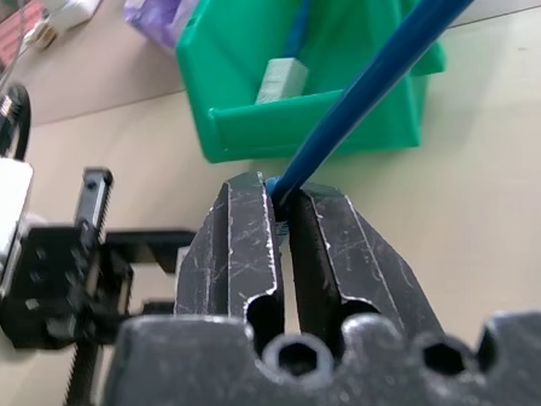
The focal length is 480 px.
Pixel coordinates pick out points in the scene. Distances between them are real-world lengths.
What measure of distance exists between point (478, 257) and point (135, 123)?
0.281 metres

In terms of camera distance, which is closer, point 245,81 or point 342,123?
point 342,123

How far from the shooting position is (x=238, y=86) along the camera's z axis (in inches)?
10.69

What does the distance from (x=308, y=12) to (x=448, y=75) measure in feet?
0.397

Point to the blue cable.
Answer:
(403, 48)

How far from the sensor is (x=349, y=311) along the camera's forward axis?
66mm

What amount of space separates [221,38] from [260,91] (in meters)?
0.038

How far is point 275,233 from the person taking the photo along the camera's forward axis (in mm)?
76

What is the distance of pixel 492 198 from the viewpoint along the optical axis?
0.198m

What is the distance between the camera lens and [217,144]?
257 mm

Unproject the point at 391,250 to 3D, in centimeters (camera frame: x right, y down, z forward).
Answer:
(1.9, 0.7, 7.5)

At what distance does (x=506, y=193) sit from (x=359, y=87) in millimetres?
149

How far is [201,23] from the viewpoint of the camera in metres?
0.250

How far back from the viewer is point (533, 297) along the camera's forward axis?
17.3 cm

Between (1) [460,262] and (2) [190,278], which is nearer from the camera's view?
(2) [190,278]

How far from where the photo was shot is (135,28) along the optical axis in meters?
0.389

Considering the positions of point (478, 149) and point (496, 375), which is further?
point (478, 149)

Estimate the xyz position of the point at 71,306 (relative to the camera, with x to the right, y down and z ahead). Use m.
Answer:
(-0.075, 0.039, 0.177)
